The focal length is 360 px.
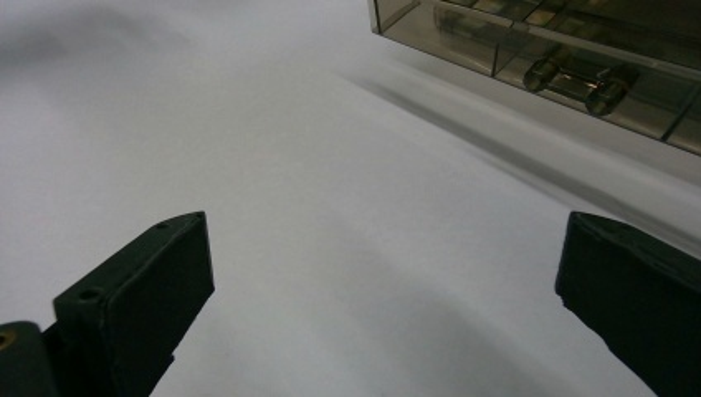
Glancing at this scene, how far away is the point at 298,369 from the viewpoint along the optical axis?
0.440 ft

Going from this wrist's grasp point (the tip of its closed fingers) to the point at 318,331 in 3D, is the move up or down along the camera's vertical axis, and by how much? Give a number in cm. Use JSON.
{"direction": "down", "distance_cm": 4.6}

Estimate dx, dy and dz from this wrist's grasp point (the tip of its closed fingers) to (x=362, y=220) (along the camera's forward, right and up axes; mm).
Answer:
(58, -3, -4)

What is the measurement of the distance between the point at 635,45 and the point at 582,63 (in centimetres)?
7.0

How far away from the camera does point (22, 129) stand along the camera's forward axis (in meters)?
0.26

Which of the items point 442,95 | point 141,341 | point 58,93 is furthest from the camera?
point 58,93

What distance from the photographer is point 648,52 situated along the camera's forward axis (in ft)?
0.57

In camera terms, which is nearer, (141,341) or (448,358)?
(141,341)

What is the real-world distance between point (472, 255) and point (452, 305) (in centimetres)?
2.4

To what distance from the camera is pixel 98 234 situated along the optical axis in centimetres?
18.7

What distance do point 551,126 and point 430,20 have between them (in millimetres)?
85

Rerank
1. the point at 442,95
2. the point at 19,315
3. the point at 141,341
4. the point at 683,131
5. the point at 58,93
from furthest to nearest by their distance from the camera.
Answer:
the point at 58,93 > the point at 442,95 > the point at 19,315 > the point at 683,131 > the point at 141,341

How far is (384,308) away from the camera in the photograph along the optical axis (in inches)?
5.67

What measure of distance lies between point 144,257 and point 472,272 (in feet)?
0.40

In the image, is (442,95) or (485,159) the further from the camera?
(442,95)

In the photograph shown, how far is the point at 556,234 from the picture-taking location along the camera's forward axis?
15.3 cm

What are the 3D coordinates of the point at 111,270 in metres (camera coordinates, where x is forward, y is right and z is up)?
(0.064, -0.043, -0.013)

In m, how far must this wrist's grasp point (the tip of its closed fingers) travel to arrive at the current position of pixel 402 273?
0.05

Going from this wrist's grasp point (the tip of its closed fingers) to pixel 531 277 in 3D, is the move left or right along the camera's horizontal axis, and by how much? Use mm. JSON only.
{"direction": "right", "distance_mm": 64}

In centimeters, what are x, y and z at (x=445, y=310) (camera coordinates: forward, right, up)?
(14.0, 3.7, -4.4)

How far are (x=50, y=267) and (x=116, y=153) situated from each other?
3.09 inches

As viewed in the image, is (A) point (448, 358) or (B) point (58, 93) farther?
(B) point (58, 93)

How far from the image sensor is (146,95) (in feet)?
0.85

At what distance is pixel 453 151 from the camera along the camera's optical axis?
18.9 centimetres

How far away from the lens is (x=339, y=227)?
170mm

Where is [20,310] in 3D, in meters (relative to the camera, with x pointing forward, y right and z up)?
(0.166, -0.153, -0.052)

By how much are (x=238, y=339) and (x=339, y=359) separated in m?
0.04
